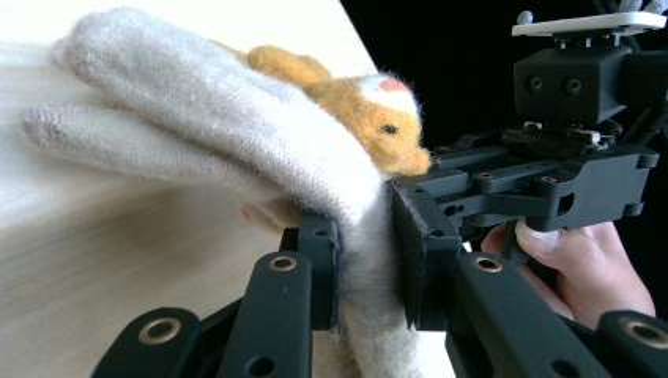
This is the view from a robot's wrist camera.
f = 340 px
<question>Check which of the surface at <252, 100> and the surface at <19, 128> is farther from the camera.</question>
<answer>surface at <19, 128></answer>
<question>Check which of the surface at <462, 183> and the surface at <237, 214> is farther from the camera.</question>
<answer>surface at <237, 214></answer>
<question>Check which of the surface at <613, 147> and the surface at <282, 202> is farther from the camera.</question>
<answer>surface at <613, 147></answer>
